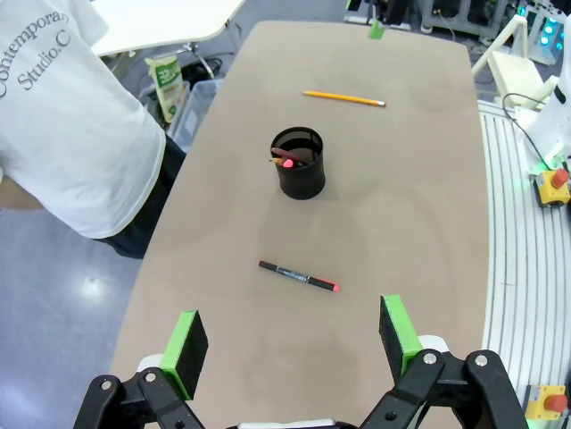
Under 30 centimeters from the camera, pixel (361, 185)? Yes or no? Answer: no
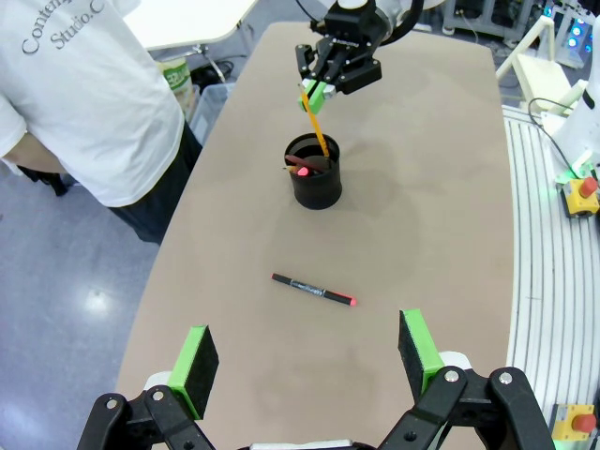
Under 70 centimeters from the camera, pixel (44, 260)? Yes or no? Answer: no
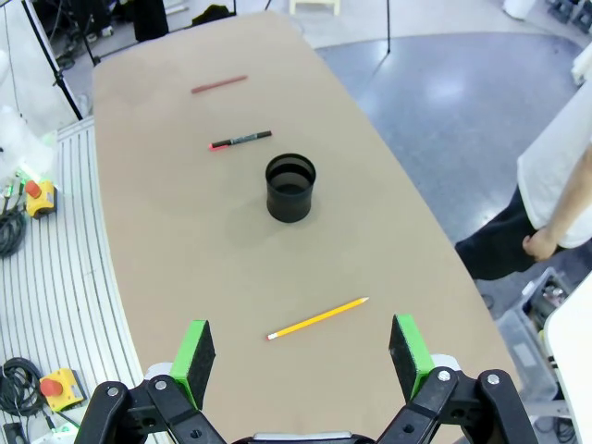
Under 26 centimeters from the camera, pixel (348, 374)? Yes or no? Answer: no
